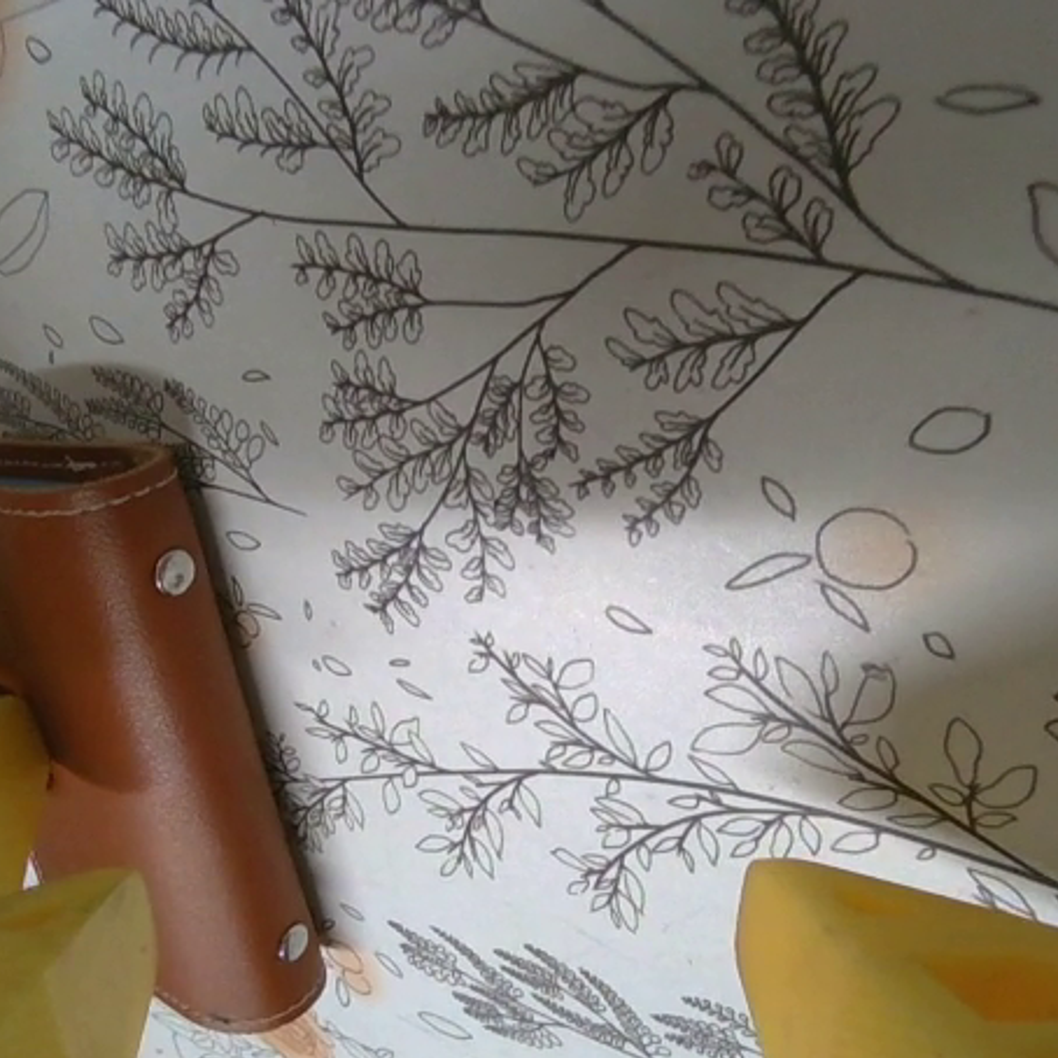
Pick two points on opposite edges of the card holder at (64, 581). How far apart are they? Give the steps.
Real size ≈ 11.4 cm
Opposite edges: (9, 442), (264, 1029)
Apparent size = √((264 − 9)² + (1029 − 442)²) = 640 px
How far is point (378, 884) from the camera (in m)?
0.158
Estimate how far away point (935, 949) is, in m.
0.071
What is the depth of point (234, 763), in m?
0.147
